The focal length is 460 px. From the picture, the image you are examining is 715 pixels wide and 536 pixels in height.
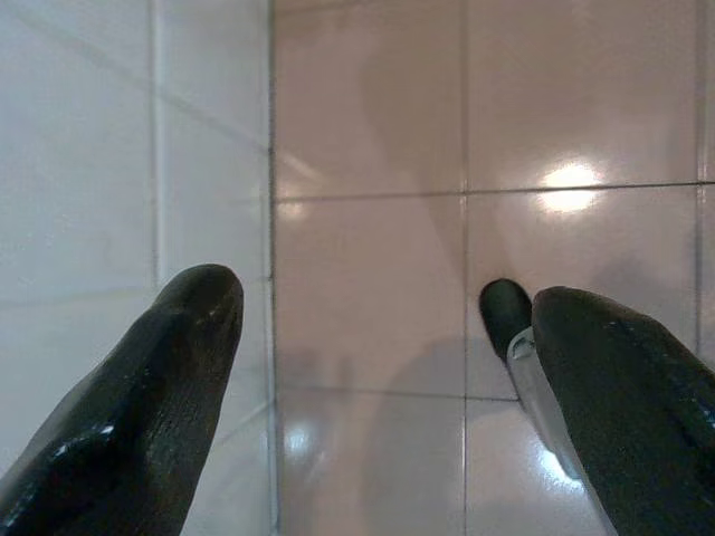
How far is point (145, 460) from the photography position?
0.062 m

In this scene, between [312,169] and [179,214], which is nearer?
[179,214]

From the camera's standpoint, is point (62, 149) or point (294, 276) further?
point (294, 276)

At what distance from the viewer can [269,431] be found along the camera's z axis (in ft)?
2.314

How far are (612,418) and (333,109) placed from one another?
68.6cm

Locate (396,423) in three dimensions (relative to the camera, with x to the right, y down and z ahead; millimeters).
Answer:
(54, 235, 683)

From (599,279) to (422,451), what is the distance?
350mm

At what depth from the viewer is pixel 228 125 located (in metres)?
0.563

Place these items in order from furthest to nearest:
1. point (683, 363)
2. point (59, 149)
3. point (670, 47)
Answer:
point (670, 47) → point (59, 149) → point (683, 363)

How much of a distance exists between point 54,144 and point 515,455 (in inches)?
25.29

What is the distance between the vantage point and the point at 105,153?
14.35 inches

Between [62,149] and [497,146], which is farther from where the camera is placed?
[497,146]

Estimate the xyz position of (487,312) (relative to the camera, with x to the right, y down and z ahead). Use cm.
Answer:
(17.7, 6.2, 63.1)

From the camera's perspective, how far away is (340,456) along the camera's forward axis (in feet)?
2.327

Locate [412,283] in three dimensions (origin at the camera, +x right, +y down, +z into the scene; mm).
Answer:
(77, 22, 668)

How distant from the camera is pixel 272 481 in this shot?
72.0 centimetres

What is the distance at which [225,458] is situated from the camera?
601mm

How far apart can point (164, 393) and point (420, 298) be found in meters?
0.612

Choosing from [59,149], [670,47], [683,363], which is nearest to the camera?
[683,363]

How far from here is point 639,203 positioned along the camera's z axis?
1.928 ft

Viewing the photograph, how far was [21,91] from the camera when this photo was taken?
0.300m

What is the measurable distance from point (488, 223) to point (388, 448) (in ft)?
1.203

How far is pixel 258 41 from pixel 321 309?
400 mm
